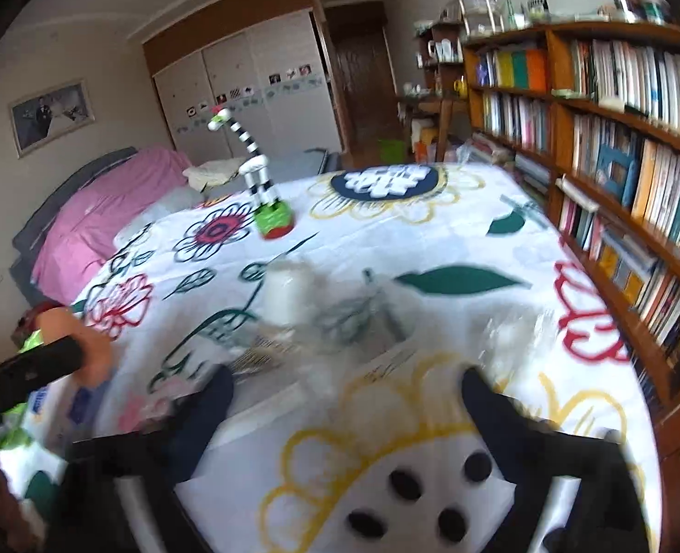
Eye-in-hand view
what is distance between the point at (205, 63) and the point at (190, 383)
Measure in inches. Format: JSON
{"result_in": 159.0}
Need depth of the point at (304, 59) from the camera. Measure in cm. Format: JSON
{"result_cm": 264.8}
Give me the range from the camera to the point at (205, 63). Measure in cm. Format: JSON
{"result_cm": 257.2}
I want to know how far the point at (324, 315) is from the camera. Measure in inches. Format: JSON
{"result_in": 8.6}
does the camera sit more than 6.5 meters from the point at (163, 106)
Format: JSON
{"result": false}
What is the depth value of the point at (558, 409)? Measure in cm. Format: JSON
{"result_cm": 11.6}
